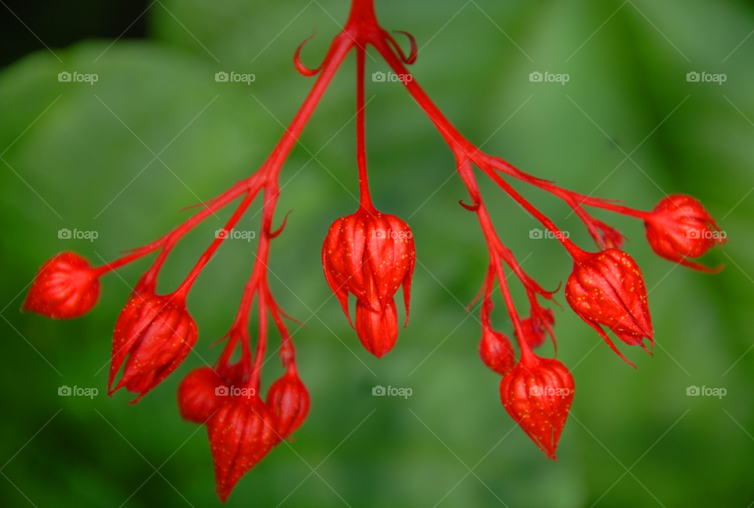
* **sensor-to-red seed pod @ 371,268 distance:** 70 millimetres
* **the red stem @ 360,133 z distance from camera:** 76 millimetres
* **width of the red seed pod @ 371,268:** 9 millimetres
